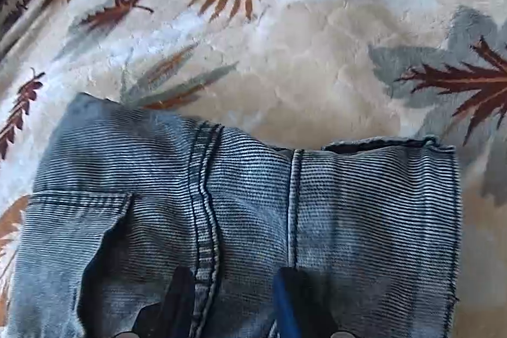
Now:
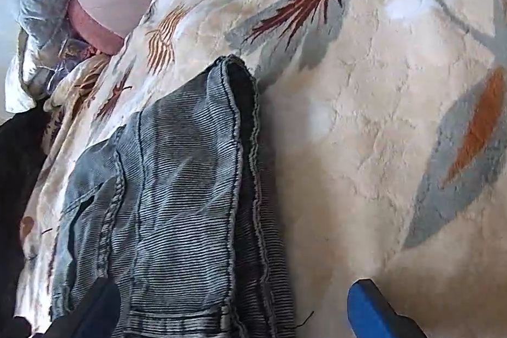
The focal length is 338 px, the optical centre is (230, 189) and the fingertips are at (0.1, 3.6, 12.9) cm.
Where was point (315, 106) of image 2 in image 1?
[496, 265]
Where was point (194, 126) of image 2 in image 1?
[386, 235]
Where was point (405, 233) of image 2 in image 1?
out of view
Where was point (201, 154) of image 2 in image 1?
[394, 287]
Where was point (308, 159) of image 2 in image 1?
[480, 324]
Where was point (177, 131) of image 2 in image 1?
[364, 233]
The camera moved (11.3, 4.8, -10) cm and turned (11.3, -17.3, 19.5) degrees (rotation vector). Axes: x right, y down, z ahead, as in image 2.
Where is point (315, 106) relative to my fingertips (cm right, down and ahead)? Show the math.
Match in image 1: (496, 265)
Lens distortion: too large to triangulate
Depth ≈ 17.0 cm
Right of the camera ≈ 4.5 cm
Down from the camera ≈ -4.4 cm
From the fingertips = (right, down, depth) − fingertips = (4.5, -4.4, 17.0) − (0.1, 3.6, 12.9) = (4.4, -8.0, 4.1) cm
Would the fingertips close on that exact spot? no
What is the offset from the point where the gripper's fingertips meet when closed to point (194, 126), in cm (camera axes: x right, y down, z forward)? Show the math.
Match in image 1: (386, 235)
Lens distortion: significant, but it mostly cancels in the depth
Without the rotation = (386, 235) rotated by (-11.3, 17.3, -19.5) degrees = (565, 232)
Shift in x = 565 − 194 = 371 px
Pixels from centre = 565 − 230 = 335 px
Depth = (focal length × move right − pixels from centre × move ahead) / shift = (338 × 11.3 − 335 × (-10)) / 371 = (3819.4 − (-3350)) / 371 = 7169.4 / 371 = 19.3 cm
Right of the camera = (x − centre x) × depth / focal length = (194 − 230) × 19.3 / 338 = -2.1 cm
Down from the camera = (y − centre y) × depth / focal length = (126 − 189) × 19.3 / 338 = -3.6 cm
From the fingertips = (right, down, depth) − fingertips = (-2.1, -3.6, 19.3) − (0.1, 3.6, 12.9) = (-2.2, -7.2, 6.4) cm
Would the fingertips close on that exact spot? no
